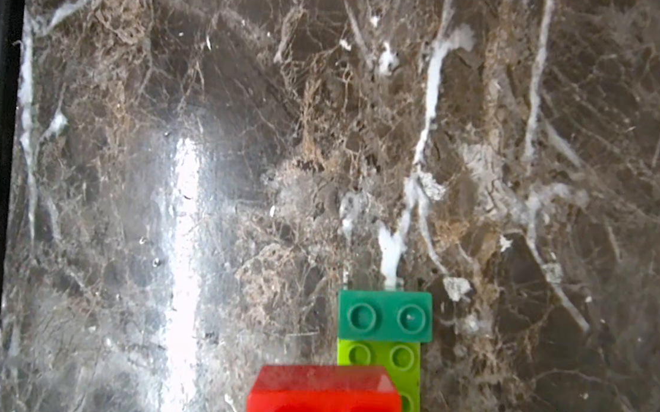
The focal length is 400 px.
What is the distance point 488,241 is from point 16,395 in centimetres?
20.5

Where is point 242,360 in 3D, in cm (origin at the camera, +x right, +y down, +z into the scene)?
(-3.6, 6.0, 15.9)

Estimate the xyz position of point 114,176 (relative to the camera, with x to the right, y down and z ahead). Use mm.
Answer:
(-92, -11, 170)

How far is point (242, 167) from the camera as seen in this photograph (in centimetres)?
16.9

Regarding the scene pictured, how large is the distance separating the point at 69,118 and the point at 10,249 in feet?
0.191

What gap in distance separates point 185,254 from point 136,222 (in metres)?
0.025

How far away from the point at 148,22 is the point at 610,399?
0.792 feet

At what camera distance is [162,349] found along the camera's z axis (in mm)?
161

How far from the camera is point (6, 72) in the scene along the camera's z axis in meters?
0.178

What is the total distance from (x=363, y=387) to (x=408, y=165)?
103 millimetres

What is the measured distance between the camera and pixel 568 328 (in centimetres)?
15.9

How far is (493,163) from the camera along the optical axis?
0.167 meters

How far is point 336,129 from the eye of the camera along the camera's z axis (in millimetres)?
170

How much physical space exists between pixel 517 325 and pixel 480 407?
3.4 centimetres

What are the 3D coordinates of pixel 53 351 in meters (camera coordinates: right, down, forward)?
(-0.116, 0.057, 0.162)

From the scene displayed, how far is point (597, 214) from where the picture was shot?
164 millimetres

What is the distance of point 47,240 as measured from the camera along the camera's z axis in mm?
168

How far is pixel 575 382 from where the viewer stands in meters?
0.156
